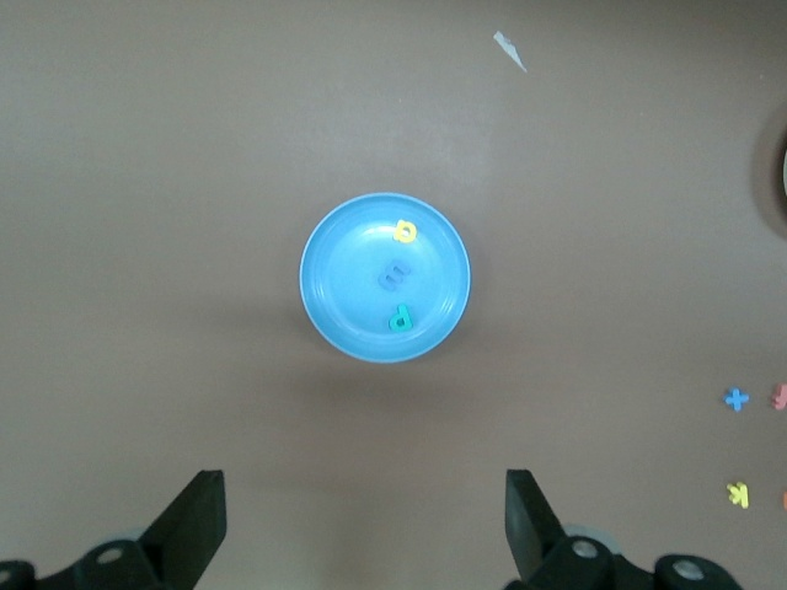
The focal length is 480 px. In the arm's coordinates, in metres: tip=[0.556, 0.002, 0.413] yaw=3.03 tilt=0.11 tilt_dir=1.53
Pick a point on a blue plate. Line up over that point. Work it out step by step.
Blue plate: at (346, 277)
Where the gripper would land: (386, 284)
Offset right in the image ≈ -0.047 m
Offset up in the image ≈ 0.010 m
Image right, in the arm's axes = (cos(yaw), sin(yaw)) = (cos(3.03), sin(3.03)) = (-0.994, 0.111)
Image up, in the arm's axes = (-sin(yaw), cos(yaw)) = (-0.111, -0.994)
Move = offset right × image right + offset up × image up = -0.047 × (-0.994, 0.111) + 0.010 × (-0.111, -0.994) = (0.046, -0.015) m
Goal = tip + move = (0.556, 0.002) + (0.046, -0.015) = (0.602, -0.013) m
Distance to move = √(0.046² + (-0.015)²) = 0.048 m
Lined up to begin with (within 0.02 m)? 0.048 ≥ 0.02, so no
